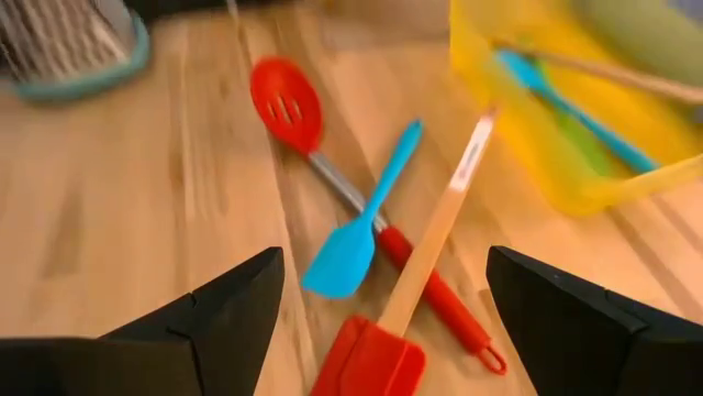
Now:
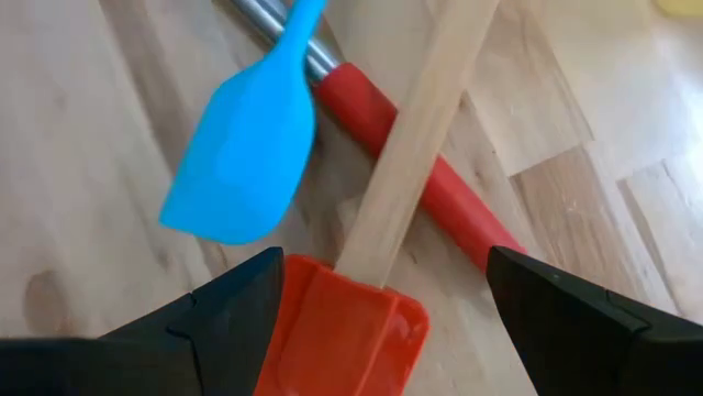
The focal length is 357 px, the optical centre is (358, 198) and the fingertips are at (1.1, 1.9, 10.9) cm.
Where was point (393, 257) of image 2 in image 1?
[408, 320]
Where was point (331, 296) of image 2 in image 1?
[373, 339]
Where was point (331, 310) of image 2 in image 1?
[372, 345]
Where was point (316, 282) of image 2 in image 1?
[366, 330]
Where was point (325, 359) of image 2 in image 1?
[367, 373]
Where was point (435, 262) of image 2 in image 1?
[433, 335]
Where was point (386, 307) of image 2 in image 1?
[402, 347]
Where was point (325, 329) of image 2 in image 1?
[368, 356]
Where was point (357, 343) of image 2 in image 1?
[385, 366]
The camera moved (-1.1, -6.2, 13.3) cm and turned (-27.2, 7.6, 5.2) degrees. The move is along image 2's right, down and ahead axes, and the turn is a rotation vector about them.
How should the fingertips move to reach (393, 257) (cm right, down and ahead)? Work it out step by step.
Same point in image 1: (408, 320)
Lens distortion: small
With the camera's turn undone = (408, 320) rotated by (27.2, -7.6, -5.2) degrees = (361, 143)
Shift in y = 143 - 257 = -114 px
Pixels from centre = 143 - 198 = -55 px
Depth = (focal length · move down - pixels from centre · move ahead) / shift = (357 · (-6.2) - (-55) · 13.3) / (-114) = (-2213.4 - (-731.5)) / (-114) = -1481.9 / (-114) = 13.0 cm
Right of the camera = (x - centre x) · depth / focal length = (393 - 358) · 13.0 / 357 = 1.3 cm
Down from the camera = (y - centre y) · depth / focal length = (257 - 198) · 13.0 / 357 = 2.1 cm
Offset = (right, down, depth) - fingertips = (1.3, 2.1, 13.0) - (1.1, 1.9, 10.9) = (0.2, 0.2, 2.1) cm
Is that point where the fingertips would close? no
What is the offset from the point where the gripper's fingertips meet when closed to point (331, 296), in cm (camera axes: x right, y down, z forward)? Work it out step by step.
Same point in image 1: (373, 339)
Lens distortion: small
With the camera's turn undone = (373, 339) rotated by (27.2, -7.6, -5.2) degrees = (330, 163)
Shift in y = 163 - 296 = -133 px
Pixels from centre = 163 - 198 = -35 px
Depth = (focal length · move down - pixels from centre · move ahead) / shift = (357 · (-6.2) - (-35) · 13.3) / (-133) = (-2213.4 - (-465.5)) / (-133) = -1747.9 / (-133) = 13.1 cm
Right of the camera = (x - centre x) · depth / focal length = (331 - 358) · 13.1 / 357 = -1.0 cm
Down from the camera = (y - centre y) · depth / focal length = (296 - 198) · 13.1 / 357 = 3.6 cm
Offset = (right, down, depth) - fingertips = (-1.0, 3.6, 13.1) - (1.1, 1.9, 10.9) = (-2.1, 1.7, 2.2) cm
Is that point where the fingertips would close? no
